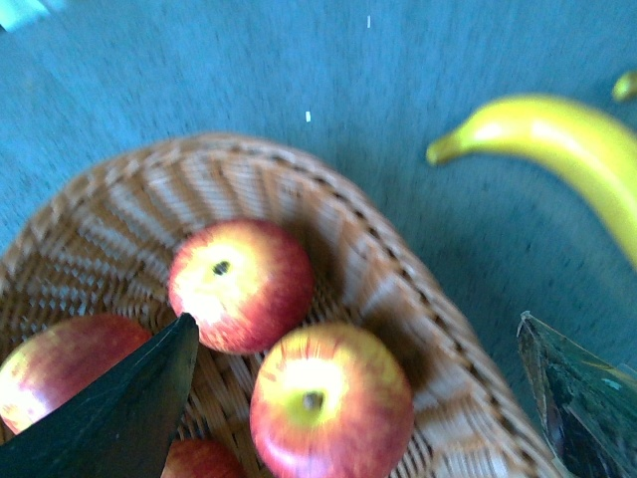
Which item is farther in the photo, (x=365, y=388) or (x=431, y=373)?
(x=431, y=373)

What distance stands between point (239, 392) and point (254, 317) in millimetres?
73

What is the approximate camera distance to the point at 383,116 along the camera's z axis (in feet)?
1.003

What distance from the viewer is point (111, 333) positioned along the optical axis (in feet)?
0.617

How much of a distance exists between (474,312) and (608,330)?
7.8 centimetres

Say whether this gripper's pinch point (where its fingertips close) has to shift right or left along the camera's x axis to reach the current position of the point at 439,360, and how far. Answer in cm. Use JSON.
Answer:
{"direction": "right", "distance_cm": 4.6}

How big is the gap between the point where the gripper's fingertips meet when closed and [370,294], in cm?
11.3

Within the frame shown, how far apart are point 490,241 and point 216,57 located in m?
0.274

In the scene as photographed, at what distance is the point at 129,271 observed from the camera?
26.0 centimetres

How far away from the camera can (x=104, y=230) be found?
0.239m

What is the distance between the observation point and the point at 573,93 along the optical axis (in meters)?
0.295

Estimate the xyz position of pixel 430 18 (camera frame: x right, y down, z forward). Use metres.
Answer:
(0.096, -0.193, 0.336)

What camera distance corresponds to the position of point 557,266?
25.1 centimetres

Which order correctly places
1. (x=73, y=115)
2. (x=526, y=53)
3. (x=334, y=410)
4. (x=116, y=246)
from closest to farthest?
(x=334, y=410) → (x=116, y=246) → (x=526, y=53) → (x=73, y=115)

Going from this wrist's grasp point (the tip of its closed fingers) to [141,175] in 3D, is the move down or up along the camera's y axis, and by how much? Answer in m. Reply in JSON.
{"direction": "up", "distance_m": 0.061}

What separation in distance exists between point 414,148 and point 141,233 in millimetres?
198

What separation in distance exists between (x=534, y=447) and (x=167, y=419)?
0.468 feet

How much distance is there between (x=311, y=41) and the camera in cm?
34.2

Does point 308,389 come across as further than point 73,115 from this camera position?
No

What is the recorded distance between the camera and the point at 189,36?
36.0cm

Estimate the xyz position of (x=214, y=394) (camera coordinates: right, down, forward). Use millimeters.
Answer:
(-60, 87, 230)

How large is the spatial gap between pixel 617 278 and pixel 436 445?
156mm

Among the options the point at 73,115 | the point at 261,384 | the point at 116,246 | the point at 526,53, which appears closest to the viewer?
the point at 261,384

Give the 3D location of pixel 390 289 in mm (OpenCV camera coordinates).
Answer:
(35, 22, 194)

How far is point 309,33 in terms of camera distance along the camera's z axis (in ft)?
1.134

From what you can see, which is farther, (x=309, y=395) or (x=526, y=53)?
(x=526, y=53)

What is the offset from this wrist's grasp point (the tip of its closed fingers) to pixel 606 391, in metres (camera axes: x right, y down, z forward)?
(0.044, 0.005, -0.030)
